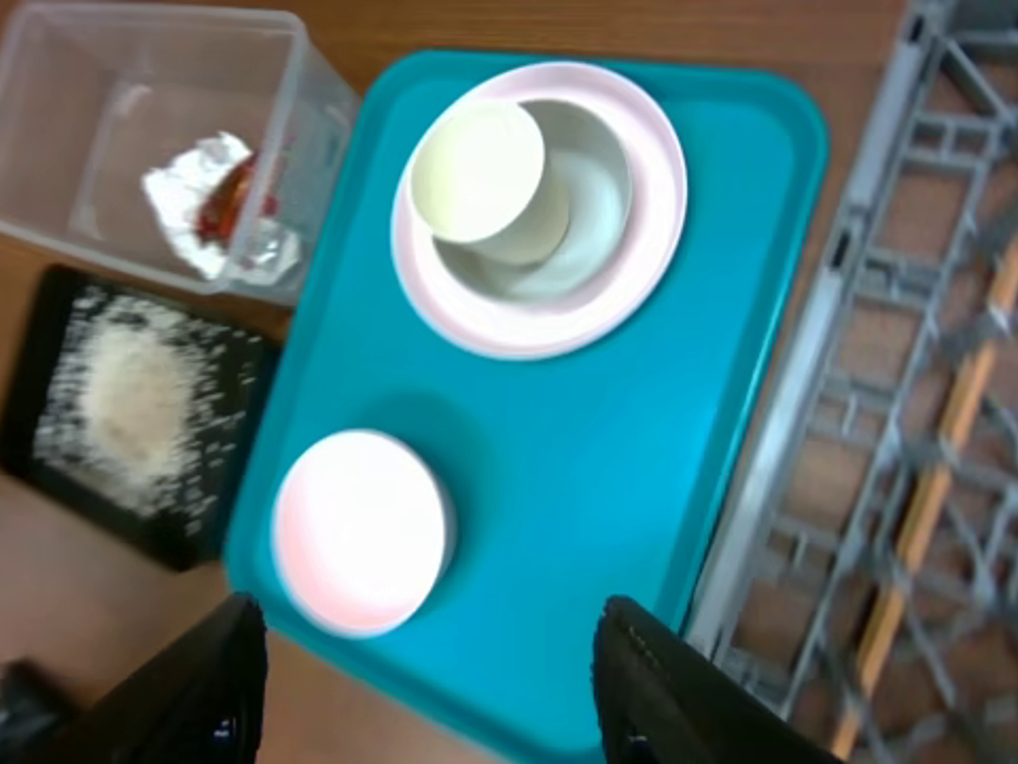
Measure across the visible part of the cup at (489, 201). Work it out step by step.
Real size ≈ 8.0 cm
Edges: (489, 102), (489, 257)
Size in pixels = 257 − 102 = 155 px
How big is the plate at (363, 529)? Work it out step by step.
Real size ≈ 12.0 cm
Edges: (360, 431), (360, 635)
Size in pixels = 635 − 431 = 204 px
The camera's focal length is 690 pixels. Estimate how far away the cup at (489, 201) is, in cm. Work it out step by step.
Distance = focal length × real size ÷ size in pixels = 690 × 8.0 ÷ 155 = 35.6 cm
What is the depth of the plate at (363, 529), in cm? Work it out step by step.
Distance = focal length × real size ÷ size in pixels = 690 × 12.0 ÷ 204 = 40.6 cm
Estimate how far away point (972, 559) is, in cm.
30.5
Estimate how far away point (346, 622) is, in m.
0.409
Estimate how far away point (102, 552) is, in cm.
58.1
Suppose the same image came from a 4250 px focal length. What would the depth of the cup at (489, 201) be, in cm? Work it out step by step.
Distance = focal length × real size ÷ size in pixels = 4250 × 8.0 ÷ 155 = 219.4 cm
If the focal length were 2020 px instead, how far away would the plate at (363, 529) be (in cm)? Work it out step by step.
Distance = focal length × real size ÷ size in pixels = 2020 × 12.0 ÷ 204 = 118.8 cm
